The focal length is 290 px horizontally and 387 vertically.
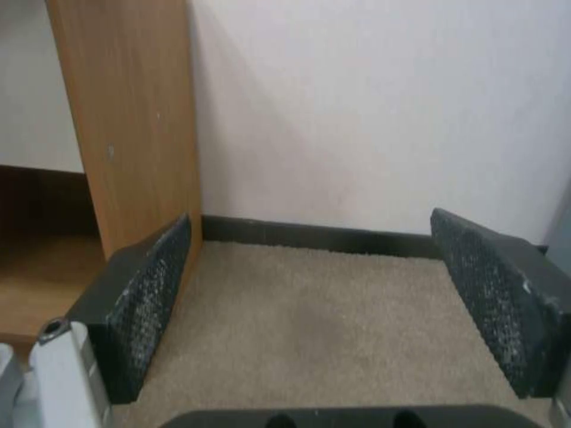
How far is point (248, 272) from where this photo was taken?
0.68 meters

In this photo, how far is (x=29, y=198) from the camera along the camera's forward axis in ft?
2.14

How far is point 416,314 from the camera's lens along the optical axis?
0.62 m

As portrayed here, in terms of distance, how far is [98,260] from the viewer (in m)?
0.56

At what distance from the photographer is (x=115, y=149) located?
1.203ft

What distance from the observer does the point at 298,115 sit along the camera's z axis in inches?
24.45

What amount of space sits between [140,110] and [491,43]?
63.0 cm

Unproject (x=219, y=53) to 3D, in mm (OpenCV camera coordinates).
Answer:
(-134, -243, 583)

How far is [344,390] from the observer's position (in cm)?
49.8

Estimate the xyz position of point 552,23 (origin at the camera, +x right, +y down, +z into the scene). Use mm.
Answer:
(491, -263, 527)

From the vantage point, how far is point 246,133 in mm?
647

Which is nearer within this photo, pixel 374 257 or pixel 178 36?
pixel 178 36

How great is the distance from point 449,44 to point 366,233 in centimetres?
35.0

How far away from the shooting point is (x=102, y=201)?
34.8cm

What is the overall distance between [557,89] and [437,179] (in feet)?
0.82

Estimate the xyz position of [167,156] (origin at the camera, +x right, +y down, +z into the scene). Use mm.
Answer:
(-212, -77, 518)

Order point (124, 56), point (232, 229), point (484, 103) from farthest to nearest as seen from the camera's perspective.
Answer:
point (232, 229) > point (484, 103) > point (124, 56)

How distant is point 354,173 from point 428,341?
12.02 inches

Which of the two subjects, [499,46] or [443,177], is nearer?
[499,46]

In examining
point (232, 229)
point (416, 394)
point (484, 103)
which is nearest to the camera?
point (416, 394)

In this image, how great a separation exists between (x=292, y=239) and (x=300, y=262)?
0.184 feet

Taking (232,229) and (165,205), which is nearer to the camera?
(165,205)

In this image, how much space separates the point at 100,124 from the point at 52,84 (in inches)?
2.00
